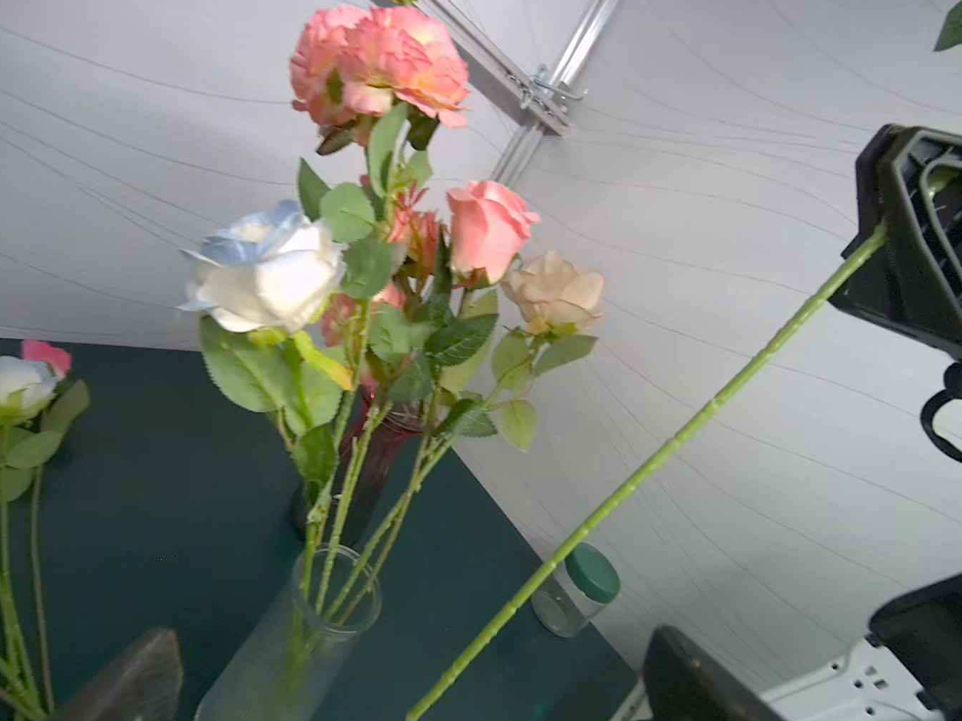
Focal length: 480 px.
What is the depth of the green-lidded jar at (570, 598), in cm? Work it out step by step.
True span ≈ 13.0 cm
Edge pixels: (545, 626), (608, 559)
Span in pixels = √((608 − 545)² + (626 − 559)²) = 92 px
Depth = focal length × true span / span in pixels = 480 × 13.0 / 92 = 67.8 cm
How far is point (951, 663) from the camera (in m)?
0.39
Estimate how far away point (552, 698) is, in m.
0.61
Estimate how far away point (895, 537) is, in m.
0.57
